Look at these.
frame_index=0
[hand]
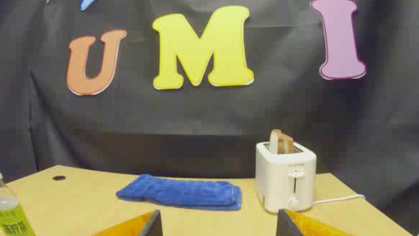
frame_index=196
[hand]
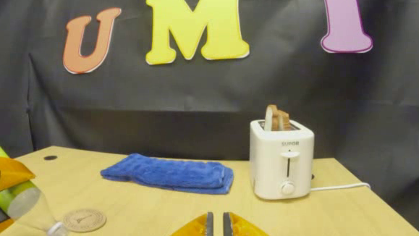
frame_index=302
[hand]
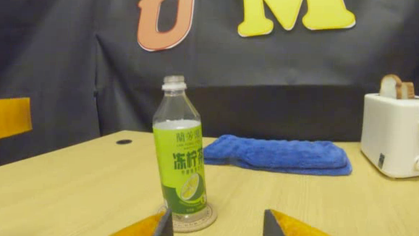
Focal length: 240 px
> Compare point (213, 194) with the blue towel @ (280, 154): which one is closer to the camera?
point (213, 194)
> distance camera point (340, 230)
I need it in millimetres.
219 millimeters
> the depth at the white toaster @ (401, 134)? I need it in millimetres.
287 millimeters
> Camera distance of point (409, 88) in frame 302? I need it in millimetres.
325 millimeters
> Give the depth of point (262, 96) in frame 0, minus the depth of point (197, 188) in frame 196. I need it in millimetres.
173 millimeters
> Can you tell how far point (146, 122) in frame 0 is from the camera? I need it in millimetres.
788 millimeters
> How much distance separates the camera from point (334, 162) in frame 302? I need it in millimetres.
389 millimeters
